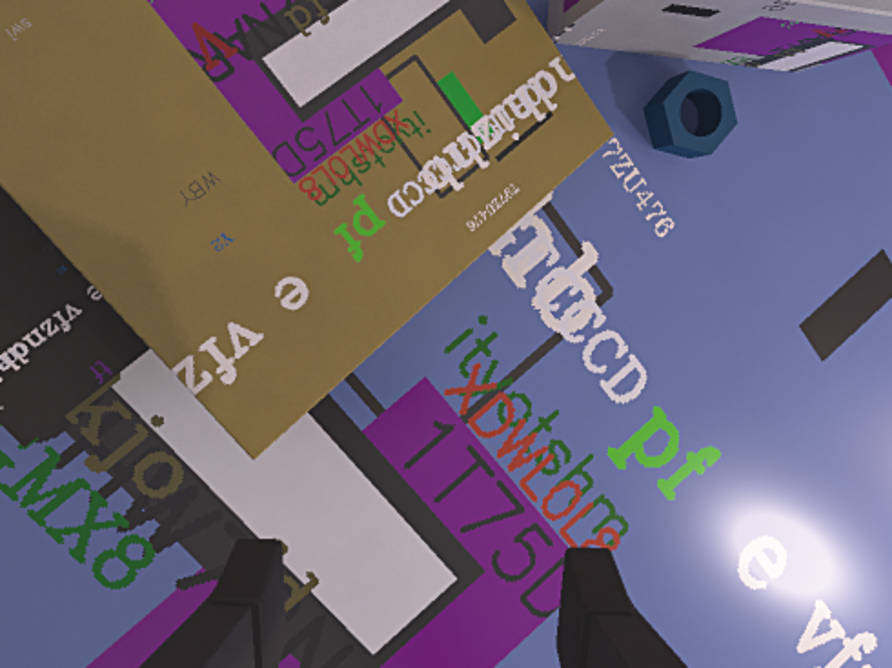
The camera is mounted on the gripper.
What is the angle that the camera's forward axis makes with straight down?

16 deg

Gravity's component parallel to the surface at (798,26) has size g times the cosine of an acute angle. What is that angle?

0 deg

